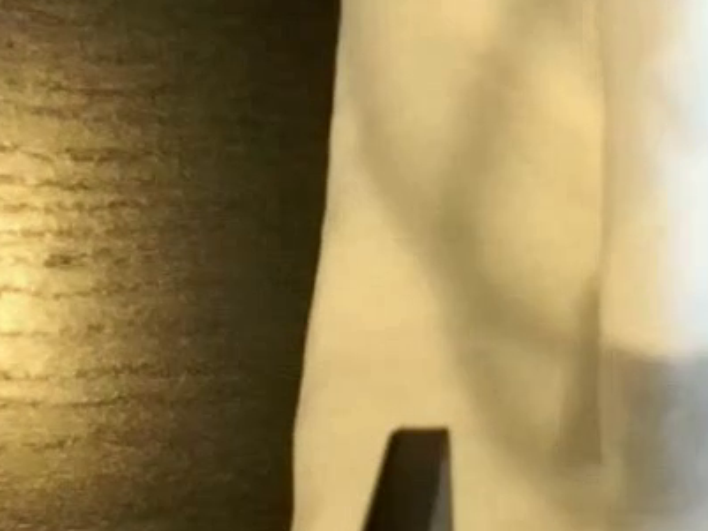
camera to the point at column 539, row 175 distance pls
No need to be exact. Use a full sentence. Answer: Measured from the camera, the point at column 539, row 175 is 9in away.
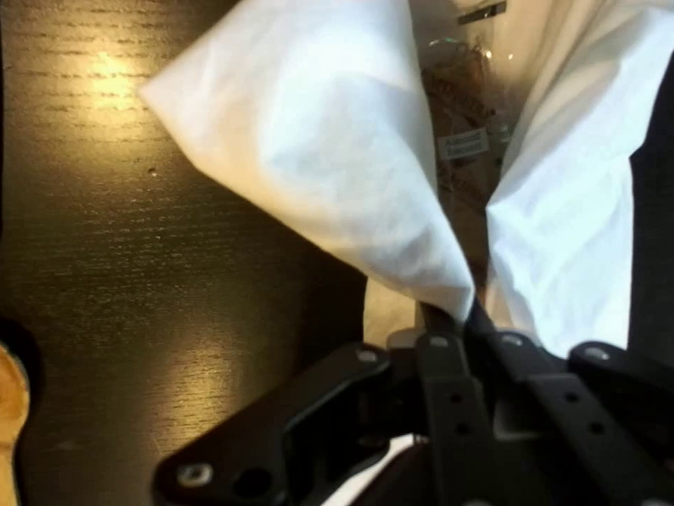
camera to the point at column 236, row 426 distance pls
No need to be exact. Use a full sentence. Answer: Measured from the camera, the point at column 236, row 426 is 4in away.
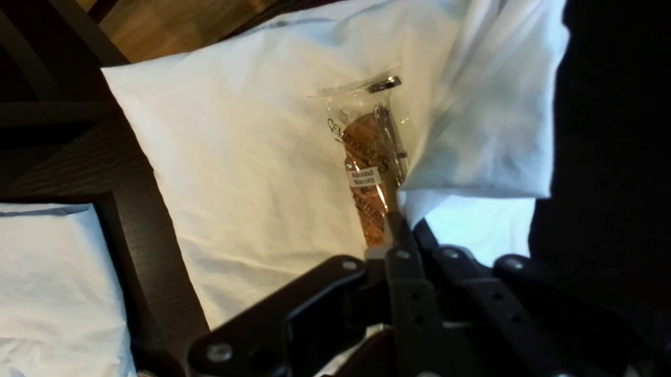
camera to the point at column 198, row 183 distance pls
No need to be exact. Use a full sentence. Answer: Measured from the camera, the point at column 198, row 183 is 11in away.
